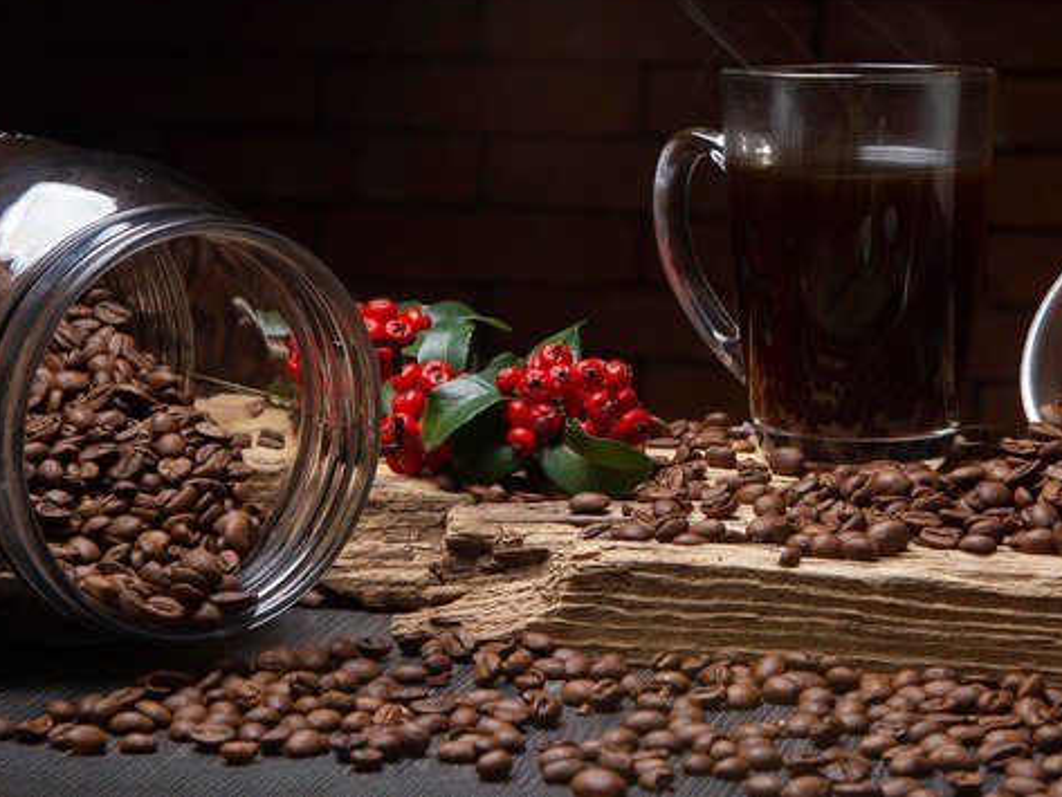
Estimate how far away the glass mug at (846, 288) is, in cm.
92.0
